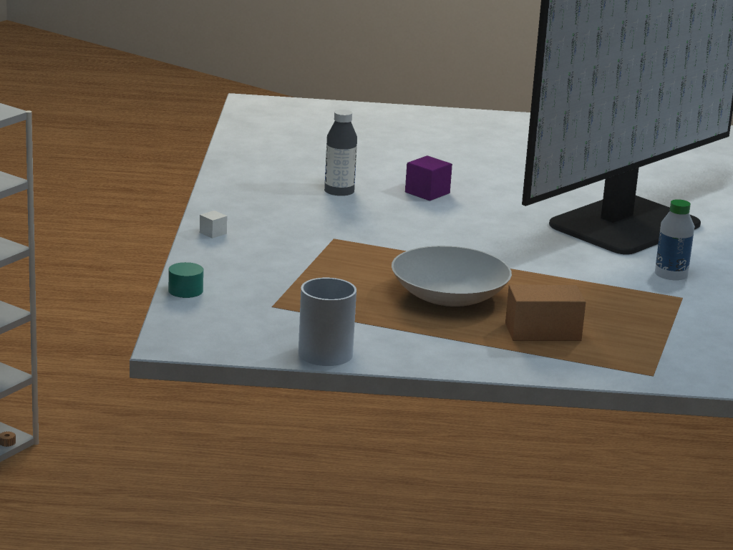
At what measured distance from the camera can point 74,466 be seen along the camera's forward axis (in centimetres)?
363.9

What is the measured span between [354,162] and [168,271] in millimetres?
513

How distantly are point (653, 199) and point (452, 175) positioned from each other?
0.350 metres

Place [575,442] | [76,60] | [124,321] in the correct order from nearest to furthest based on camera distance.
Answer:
[575,442] → [124,321] → [76,60]

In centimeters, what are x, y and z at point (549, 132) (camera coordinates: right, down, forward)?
(27.6, -21.6, 268.5)

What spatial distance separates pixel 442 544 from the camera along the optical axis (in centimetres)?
344.0

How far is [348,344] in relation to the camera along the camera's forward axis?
2395mm

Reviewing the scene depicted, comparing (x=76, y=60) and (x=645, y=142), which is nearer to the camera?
(x=645, y=142)

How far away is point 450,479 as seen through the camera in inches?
144.62

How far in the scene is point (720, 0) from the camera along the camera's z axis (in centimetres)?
290.7

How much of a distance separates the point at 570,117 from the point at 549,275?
0.799ft

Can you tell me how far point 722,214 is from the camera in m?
2.998

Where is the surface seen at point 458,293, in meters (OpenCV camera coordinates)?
(0.131, 0.026, 2.530)

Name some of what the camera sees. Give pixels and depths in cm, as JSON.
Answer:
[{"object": "bottle", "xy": [341, 155], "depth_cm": 295.3}, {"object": "cylinder", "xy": [185, 280], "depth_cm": 255.7}]

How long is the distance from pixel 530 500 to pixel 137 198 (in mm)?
1864

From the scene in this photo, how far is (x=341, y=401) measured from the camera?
156.18 inches

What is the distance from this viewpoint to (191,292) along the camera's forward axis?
2567 millimetres
